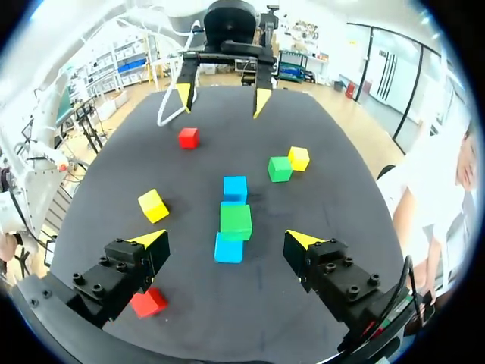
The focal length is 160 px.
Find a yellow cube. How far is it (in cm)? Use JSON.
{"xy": [299, 158], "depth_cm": 25.4}
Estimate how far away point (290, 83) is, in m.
3.053
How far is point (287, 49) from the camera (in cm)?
294.0
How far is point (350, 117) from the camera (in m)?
2.202
